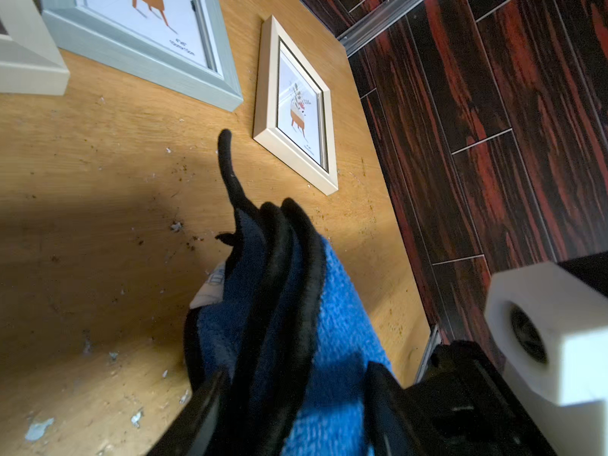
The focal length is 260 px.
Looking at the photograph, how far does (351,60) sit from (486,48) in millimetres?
299

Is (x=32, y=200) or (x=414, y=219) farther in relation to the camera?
(x=414, y=219)

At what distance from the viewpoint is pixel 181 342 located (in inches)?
6.52

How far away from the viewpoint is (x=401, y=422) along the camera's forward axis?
0.066 metres

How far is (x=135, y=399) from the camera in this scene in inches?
5.40

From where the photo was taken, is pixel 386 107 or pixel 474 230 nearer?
pixel 474 230

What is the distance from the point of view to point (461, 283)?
627 millimetres

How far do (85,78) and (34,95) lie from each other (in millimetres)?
32

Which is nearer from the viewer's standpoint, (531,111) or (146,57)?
(146,57)

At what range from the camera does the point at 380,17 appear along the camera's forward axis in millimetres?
618

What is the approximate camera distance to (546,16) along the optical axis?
1.652 feet

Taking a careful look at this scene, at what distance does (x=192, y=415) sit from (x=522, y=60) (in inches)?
29.18

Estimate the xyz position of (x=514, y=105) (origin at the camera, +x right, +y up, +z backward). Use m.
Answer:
(0.423, 0.233, -0.540)

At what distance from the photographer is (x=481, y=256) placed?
0.601 m

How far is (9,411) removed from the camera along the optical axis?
10.1cm

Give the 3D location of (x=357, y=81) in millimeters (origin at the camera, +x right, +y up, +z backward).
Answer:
(142, 367, -692)

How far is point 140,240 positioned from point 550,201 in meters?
0.700
